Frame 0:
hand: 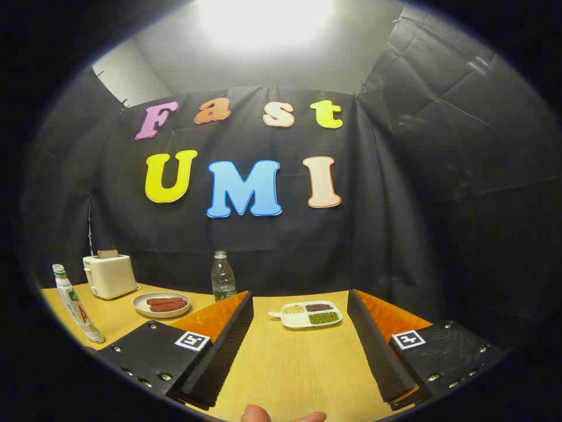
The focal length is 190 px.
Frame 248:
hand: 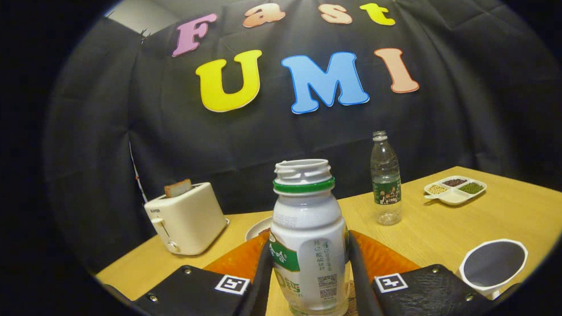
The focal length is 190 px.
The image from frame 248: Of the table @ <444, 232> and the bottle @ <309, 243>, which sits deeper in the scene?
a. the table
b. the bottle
a

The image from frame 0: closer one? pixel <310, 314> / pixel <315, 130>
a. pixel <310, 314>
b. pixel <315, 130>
a

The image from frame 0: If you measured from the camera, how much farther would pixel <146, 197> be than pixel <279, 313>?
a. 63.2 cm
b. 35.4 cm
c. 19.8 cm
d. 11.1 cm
b

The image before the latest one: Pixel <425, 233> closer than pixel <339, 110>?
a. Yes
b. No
a

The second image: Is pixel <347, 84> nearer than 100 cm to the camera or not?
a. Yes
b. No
a

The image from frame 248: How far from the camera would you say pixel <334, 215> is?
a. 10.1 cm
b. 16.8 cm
a

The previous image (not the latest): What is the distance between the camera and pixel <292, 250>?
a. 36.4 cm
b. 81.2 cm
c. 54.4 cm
b

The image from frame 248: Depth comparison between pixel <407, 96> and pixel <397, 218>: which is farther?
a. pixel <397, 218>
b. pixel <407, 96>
b

